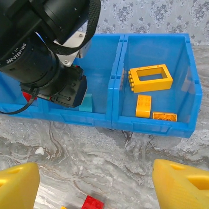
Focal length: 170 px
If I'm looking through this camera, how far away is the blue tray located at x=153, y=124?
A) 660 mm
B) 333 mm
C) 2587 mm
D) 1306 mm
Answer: B
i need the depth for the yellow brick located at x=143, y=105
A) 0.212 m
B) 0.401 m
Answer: B
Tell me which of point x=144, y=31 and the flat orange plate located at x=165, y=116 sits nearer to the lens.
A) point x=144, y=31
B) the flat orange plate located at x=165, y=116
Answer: B
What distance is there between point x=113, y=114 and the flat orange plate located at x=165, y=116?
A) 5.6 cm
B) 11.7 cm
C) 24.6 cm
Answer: B
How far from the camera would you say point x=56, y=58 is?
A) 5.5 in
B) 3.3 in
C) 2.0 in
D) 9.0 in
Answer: D
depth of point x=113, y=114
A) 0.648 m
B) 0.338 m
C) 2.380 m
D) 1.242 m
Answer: B
